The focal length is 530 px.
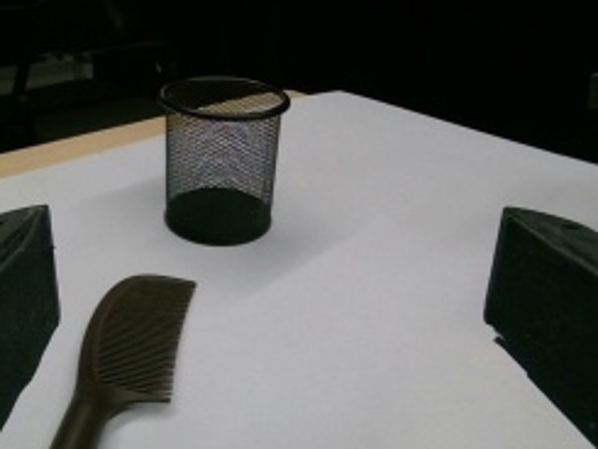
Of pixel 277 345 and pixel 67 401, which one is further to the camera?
pixel 277 345

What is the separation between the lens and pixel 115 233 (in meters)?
0.377

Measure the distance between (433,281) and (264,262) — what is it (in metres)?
0.116

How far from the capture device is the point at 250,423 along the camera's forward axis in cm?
24.8

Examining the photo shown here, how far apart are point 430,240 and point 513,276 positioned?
0.334 metres

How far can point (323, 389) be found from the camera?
274 mm

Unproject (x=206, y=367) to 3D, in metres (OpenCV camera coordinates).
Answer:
(-0.050, 0.075, 0.275)

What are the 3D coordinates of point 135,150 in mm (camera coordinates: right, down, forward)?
(-163, -74, 513)

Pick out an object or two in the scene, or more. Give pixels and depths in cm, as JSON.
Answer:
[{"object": "cup", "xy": [225, 159], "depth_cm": 34.9}, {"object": "comb", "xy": [120, 381], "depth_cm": 24.6}]

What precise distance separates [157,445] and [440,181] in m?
0.383

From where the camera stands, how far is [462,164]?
57.1 centimetres

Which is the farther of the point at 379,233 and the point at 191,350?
the point at 379,233

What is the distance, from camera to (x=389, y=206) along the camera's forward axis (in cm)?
46.8

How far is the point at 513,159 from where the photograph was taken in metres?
0.601

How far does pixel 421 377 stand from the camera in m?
0.293

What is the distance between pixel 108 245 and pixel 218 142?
0.109m

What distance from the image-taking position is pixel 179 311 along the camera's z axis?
0.307m

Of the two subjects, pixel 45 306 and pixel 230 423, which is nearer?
pixel 45 306
